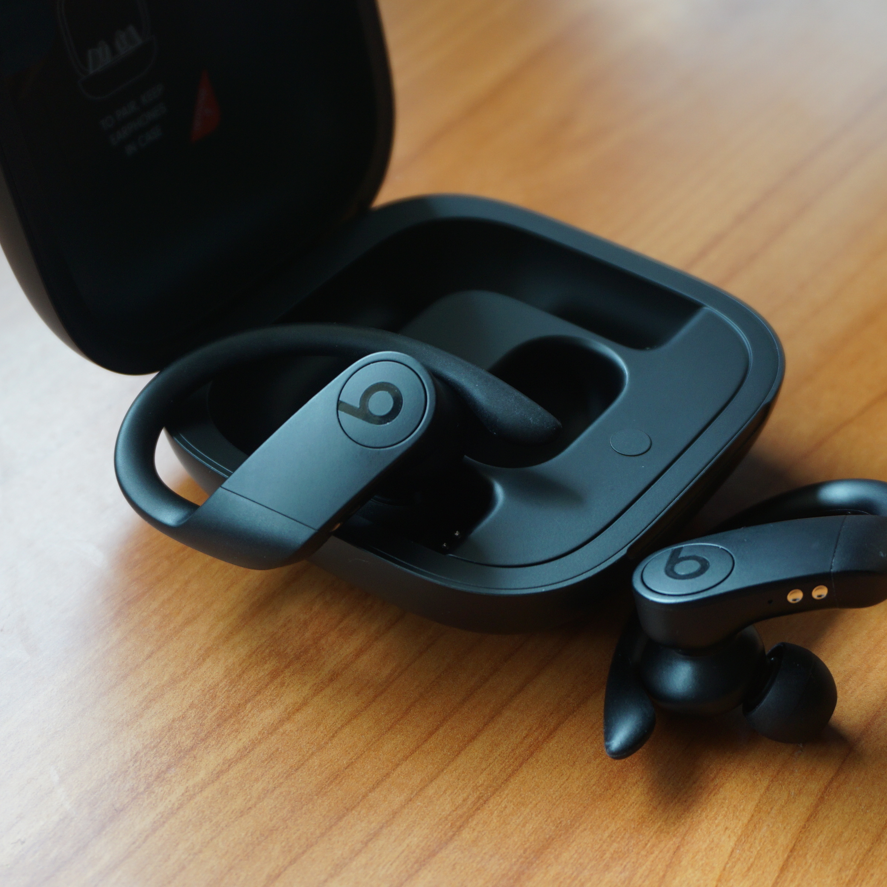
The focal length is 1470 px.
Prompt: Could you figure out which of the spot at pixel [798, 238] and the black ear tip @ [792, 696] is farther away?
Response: the spot at pixel [798, 238]

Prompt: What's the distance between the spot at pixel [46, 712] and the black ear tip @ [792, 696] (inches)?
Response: roughly 4.2 inches

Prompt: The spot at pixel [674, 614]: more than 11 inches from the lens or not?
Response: no

